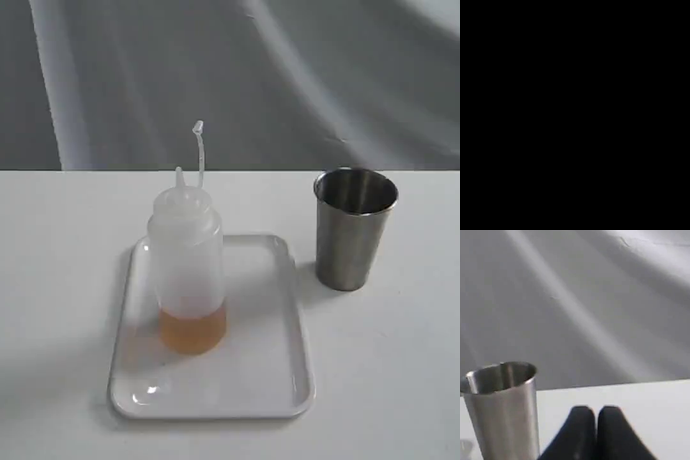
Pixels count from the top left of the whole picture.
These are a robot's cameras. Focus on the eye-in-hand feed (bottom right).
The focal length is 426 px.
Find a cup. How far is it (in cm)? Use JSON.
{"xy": [502, 419], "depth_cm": 45.7}
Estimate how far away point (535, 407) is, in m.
0.492
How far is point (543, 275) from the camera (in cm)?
115.2
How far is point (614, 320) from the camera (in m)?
1.188
